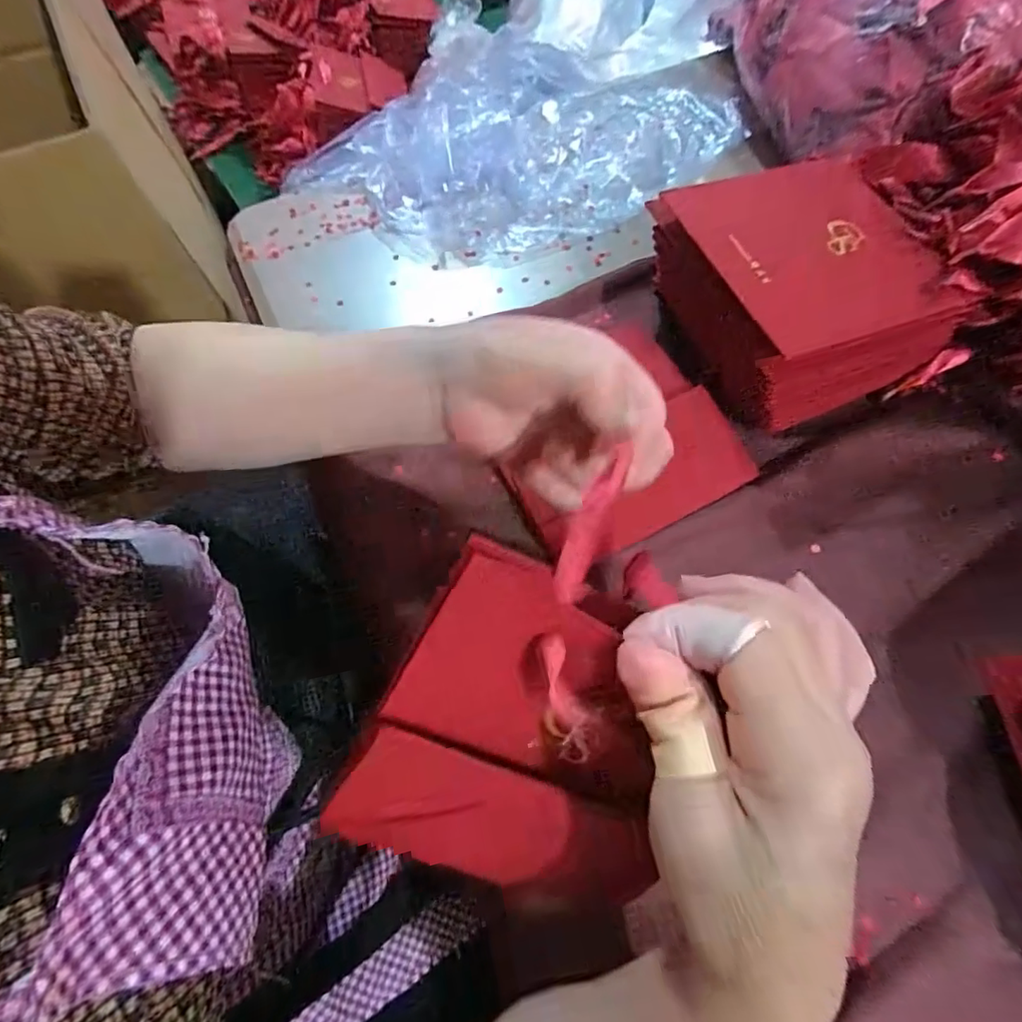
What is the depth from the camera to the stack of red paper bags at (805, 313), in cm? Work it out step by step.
Opposite edges: (736, 176), (856, 401)
True span across the line of sight ≈ 16.3 cm
Apparent span = √((856 − 736)² + (401 − 176)²) = 255 px
Focal length ≈ 550 px
Distance = focal length × true span ÷ apparent span = 550 × 16.3 ÷ 255 = 35.2 cm
